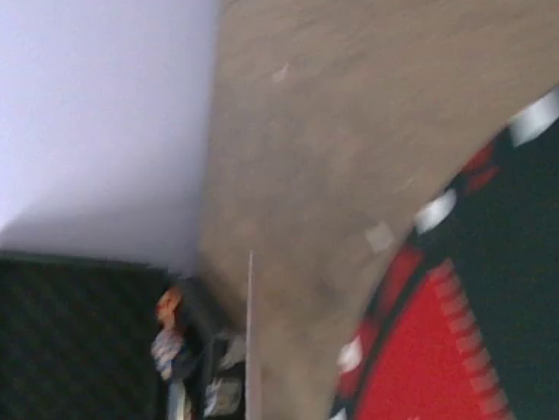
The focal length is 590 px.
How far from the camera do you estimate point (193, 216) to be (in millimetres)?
709

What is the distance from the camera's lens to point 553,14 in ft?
0.62

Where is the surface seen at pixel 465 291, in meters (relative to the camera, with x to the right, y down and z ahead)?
(0.067, 0.030, 0.214)

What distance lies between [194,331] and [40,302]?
0.18m

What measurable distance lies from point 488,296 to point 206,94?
0.53 meters

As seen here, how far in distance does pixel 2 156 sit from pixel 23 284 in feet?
0.46

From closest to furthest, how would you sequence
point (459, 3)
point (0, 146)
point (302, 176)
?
1. point (459, 3)
2. point (302, 176)
3. point (0, 146)

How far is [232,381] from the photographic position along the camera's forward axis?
0.45 meters

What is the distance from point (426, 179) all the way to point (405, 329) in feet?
0.21

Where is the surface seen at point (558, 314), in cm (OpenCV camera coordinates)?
(8.2, 3.1, 17.4)

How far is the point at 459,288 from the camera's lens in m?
0.22

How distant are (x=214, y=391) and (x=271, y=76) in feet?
0.78

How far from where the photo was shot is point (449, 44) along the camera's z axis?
238mm

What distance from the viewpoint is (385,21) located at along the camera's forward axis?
0.29 metres

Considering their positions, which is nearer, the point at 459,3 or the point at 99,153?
the point at 459,3

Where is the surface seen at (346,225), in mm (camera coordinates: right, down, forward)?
(35, 9, 313)

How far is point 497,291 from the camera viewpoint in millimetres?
199

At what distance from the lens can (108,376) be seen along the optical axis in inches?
25.80

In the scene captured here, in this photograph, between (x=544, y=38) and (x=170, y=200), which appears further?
(x=170, y=200)

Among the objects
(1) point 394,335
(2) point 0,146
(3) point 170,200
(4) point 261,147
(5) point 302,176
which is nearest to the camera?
(1) point 394,335

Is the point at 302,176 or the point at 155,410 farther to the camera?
the point at 155,410

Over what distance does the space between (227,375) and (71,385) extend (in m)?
0.30

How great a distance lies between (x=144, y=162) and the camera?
0.68m
